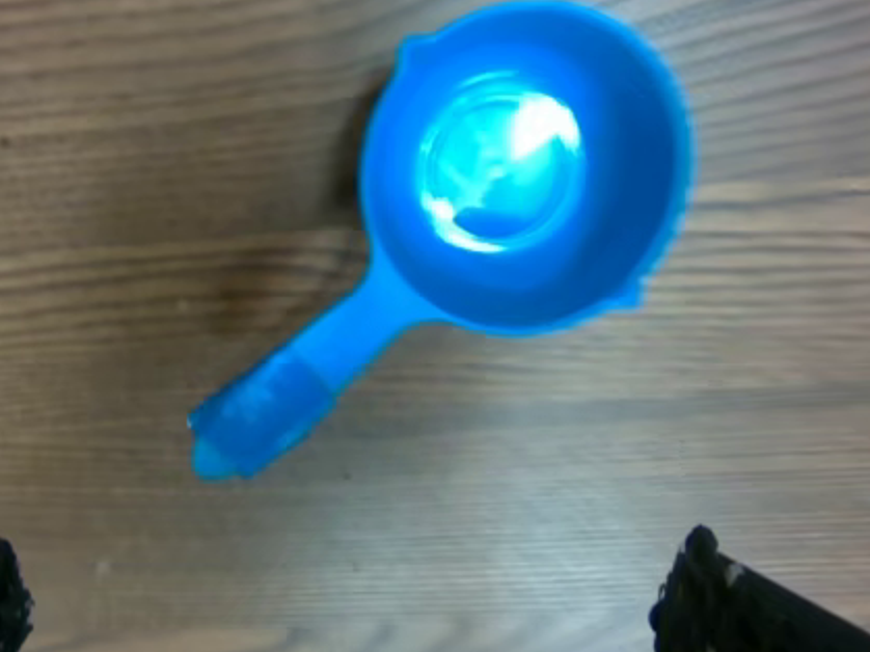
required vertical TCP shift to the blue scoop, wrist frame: Up: 0.030 metres
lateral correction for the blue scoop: Right
